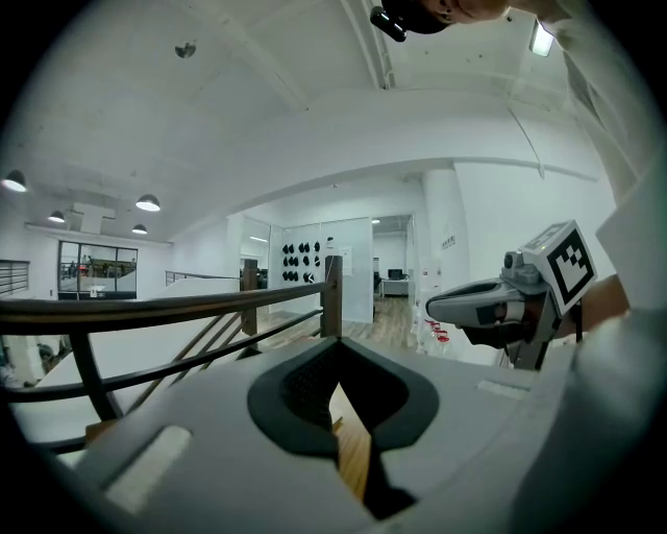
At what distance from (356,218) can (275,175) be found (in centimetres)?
204.5

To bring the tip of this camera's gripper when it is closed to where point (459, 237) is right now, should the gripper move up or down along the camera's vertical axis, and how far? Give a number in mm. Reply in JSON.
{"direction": "up", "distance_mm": 304}

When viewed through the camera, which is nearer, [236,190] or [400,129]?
[400,129]

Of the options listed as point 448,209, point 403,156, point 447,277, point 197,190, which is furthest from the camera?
point 197,190

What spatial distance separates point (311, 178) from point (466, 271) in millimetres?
1811

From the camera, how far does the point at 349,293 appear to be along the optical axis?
11.231ft

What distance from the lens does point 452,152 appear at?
41.89 inches

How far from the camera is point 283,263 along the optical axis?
4233mm

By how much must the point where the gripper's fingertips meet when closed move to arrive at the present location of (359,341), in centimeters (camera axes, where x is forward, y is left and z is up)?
(-1.2, -0.8, 0.1)

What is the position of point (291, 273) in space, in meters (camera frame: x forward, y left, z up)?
(4.091, 1.175, -0.282)

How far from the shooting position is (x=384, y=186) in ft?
10.48

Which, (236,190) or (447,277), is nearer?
(447,277)

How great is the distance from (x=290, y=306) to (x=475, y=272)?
3585mm

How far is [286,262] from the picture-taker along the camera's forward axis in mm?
4178

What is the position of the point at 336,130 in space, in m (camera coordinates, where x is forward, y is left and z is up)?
(1.546, -0.008, 1.574)

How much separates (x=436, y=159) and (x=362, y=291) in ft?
8.94

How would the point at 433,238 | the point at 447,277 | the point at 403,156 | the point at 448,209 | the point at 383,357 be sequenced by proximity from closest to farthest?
the point at 383,357 < the point at 403,156 < the point at 448,209 < the point at 447,277 < the point at 433,238

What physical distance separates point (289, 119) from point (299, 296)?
261.9 centimetres

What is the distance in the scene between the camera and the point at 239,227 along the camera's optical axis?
9.535ft

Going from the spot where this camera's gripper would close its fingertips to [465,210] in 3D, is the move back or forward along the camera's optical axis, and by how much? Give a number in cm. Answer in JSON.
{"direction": "forward", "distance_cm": 97.4}

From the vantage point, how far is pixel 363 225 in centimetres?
341.7

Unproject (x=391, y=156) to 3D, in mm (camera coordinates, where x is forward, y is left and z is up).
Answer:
(1293, -535, 1018)

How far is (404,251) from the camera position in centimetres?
431.9

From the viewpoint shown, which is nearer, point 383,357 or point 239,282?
point 383,357

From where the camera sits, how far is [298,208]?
3.98 meters

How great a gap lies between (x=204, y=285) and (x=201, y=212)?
2037 mm

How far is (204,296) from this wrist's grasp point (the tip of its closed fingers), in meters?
0.58
